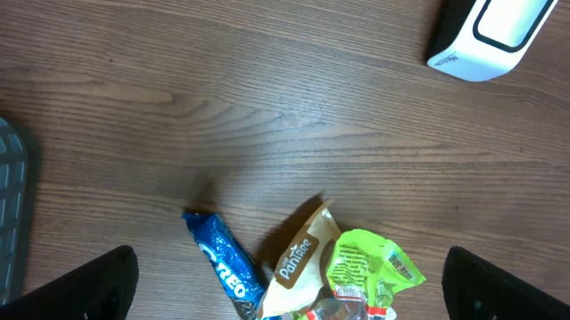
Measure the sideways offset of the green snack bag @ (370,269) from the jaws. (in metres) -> Maybe 0.092 metres to the right.
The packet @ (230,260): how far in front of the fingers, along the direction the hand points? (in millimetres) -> 173 millimetres ahead.
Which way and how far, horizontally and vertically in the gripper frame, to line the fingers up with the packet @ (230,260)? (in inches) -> The gripper should go 2.5 inches to the left and 6.8 inches down.
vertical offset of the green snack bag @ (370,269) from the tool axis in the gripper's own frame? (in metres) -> It's 0.169 metres down.
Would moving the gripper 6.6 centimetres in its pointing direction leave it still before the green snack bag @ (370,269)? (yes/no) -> yes
